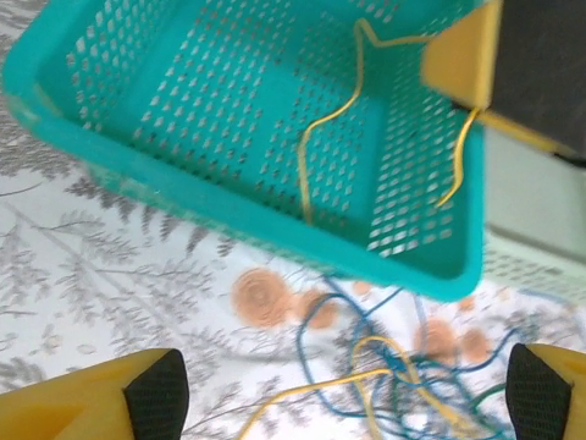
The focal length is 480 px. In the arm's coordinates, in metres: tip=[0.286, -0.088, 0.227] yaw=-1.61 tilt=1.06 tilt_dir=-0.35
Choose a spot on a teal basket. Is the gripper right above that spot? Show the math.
Teal basket: at (178, 65)
Going straight down, the gripper lands at: (157, 431)
Error right in the image ≈ -0.031 m (as if seen from straight overhead; perspective puts the point's pixel right of the landing spot)
Error up in the image ≈ 0.249 m
Image right, in the arm's axes = (cos(yaw), sin(yaw)) = (cos(-1.61), sin(-1.61)) = (-0.039, -0.999)
Image up, in the arm's axes = (-sin(yaw), cos(yaw)) = (0.999, -0.039)
Move = error right × image right + error up × image up = -0.031 × (-0.039, -0.999) + 0.249 × (0.999, -0.039) = (0.250, 0.021) m
New position = tip + move = (0.286, -0.088) + (0.250, 0.021) = (0.536, -0.067) m
Length of the move = √(0.250² + 0.021²) = 0.251 m
Lined up (within 0.02 m)? 0.251 ≥ 0.02, so no
